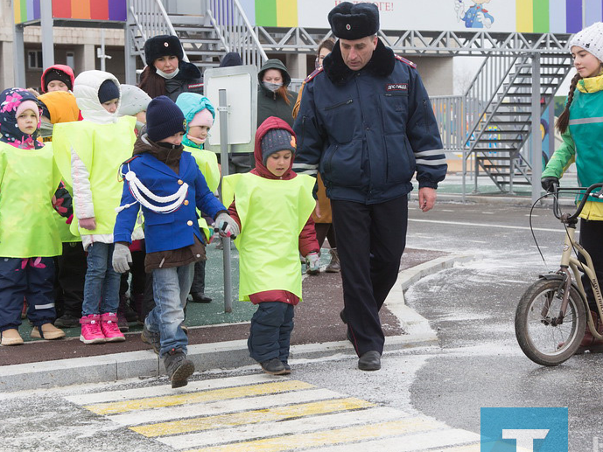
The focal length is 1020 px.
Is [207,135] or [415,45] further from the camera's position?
[415,45]

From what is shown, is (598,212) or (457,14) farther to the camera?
(457,14)

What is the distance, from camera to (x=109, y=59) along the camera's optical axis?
70.7 metres

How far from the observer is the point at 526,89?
22.4 m

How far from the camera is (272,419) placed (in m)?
5.16

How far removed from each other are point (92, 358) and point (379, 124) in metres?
2.25

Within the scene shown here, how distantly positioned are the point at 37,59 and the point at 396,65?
72.0 m

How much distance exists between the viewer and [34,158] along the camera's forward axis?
22.6 feet

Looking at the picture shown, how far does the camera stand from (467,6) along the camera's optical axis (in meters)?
19.3

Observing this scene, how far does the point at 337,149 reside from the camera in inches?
246

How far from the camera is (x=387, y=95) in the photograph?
6.19 metres

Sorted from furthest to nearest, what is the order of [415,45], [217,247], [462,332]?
[415,45] → [217,247] → [462,332]

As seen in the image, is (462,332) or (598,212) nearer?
(598,212)

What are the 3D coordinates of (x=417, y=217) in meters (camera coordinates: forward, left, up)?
(18.64, -2.11, 0.16)

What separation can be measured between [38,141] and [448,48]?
43.6 feet

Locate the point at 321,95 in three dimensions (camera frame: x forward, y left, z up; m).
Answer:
(6.29, -0.12, 0.80)

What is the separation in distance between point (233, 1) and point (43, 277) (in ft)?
29.7

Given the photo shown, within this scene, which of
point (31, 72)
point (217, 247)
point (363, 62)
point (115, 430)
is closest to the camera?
point (115, 430)

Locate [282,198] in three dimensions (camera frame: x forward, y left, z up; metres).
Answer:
(6.17, 0.12, 0.16)

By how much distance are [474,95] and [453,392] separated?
58.8 ft

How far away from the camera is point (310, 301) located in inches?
335

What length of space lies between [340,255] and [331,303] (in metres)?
2.11

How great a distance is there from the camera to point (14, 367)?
6.08 m
